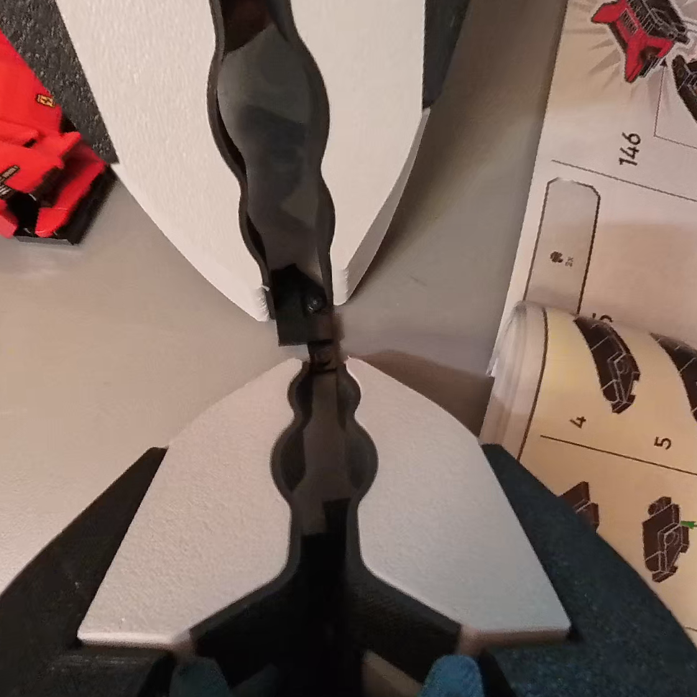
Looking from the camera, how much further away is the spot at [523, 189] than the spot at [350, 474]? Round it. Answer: 6 centimeters
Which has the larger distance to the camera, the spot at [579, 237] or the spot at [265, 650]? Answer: The spot at [579, 237]
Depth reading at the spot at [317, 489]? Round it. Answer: 14 centimeters
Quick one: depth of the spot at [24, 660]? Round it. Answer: 6 centimeters
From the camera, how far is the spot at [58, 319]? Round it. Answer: 14 centimeters
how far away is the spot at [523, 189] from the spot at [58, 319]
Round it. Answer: 15 centimeters
